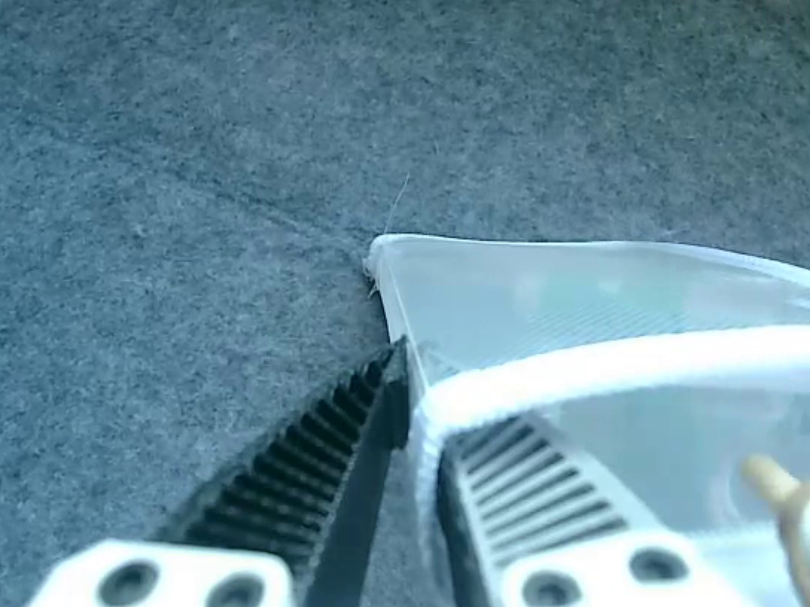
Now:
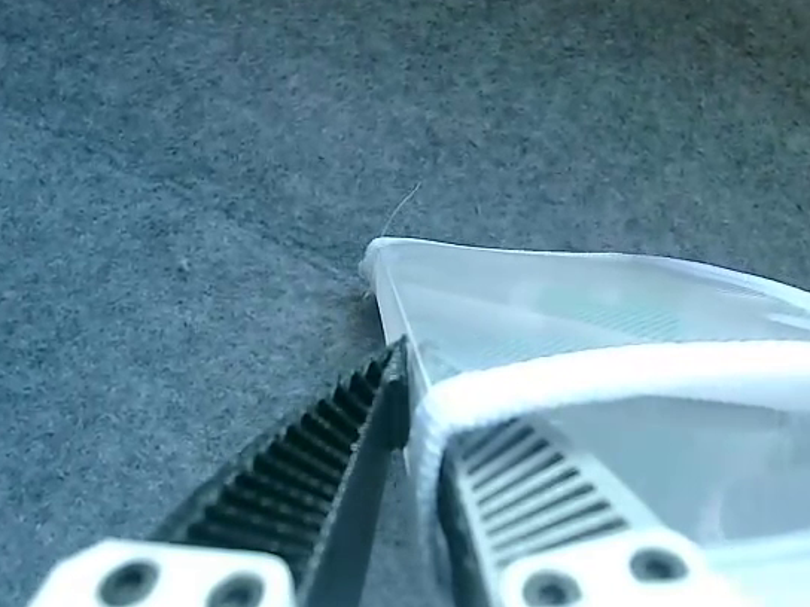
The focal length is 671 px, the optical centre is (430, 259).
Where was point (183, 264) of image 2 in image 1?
[138, 230]
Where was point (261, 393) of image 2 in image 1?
[231, 353]
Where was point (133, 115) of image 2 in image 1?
[69, 82]
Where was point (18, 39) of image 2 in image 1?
out of view
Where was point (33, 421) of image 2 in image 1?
[2, 402]
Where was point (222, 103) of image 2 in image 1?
[161, 61]
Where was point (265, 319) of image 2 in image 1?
[228, 279]
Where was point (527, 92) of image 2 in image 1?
[477, 23]
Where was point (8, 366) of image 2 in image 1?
out of view
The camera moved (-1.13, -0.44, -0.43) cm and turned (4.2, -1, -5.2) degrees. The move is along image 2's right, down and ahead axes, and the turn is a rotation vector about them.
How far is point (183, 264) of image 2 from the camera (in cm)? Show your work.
Match in image 1: (138, 230)
Lens distortion: small
Without the rotation = (138, 230) rotated by (-4.2, 1, 5.2) degrees = (154, 254)
Parallax in x = 154 - 183 = -29 px
Pixels from centre = 154 - 430 = -276 px
Depth = (focal length * move right - pixels from centre * move ahead) / parallax = (671 * (-1.13) - (-276) * (-0.43)) / (-29) = (-758.23 - 118.68) / (-29) = -876.91 / (-29) = 30.2 cm
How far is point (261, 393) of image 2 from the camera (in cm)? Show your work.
Match in image 1: (231, 353)
Lens distortion: small
Without the rotation = (231, 353) rotated by (-4.2, 1, 5.2) degrees = (231, 385)
Parallax in x = 231 - 261 = -30 px
Pixels from centre = 231 - 430 = -199 px
Depth = (focal length * move right - pixels from centre * move ahead) / parallax = (671 * (-1.13) - (-199) * (-0.43)) / (-30) = (-758.23 - 85.57) / (-30) = -843.8 / (-30) = 28.1 cm
